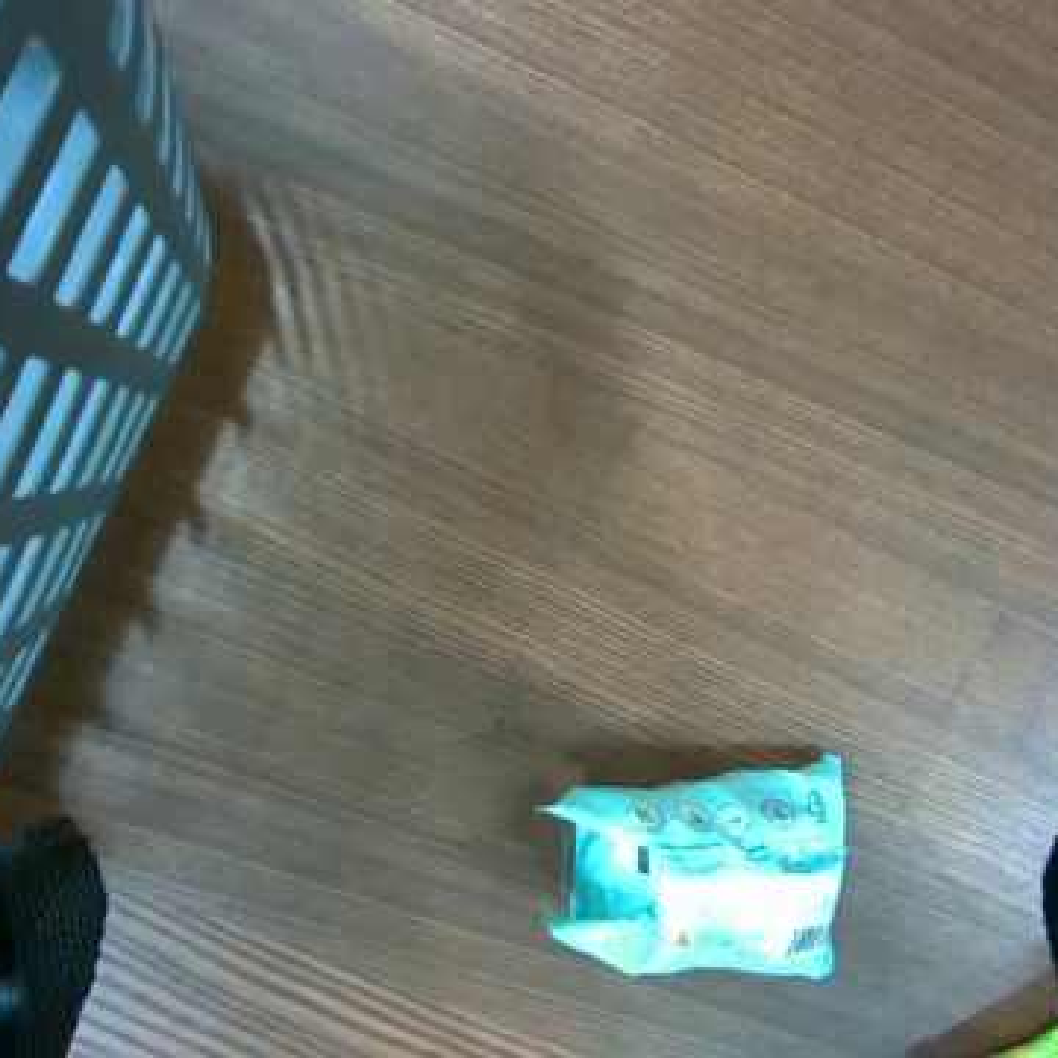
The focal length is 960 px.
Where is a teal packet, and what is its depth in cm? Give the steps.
Location: (703, 883)
Opposite edges: (569, 879), (842, 866)
Size in the image = √((842 − 569)² + (879 − 866)²) = 273 px
True size ≈ 9.6 cm
Distance from the camera = focal length × true size ÷ size in the image = 960 × 9.6 ÷ 273 = 33.8 cm
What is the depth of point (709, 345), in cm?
35.0
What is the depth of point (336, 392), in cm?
32.8
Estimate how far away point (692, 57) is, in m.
0.34
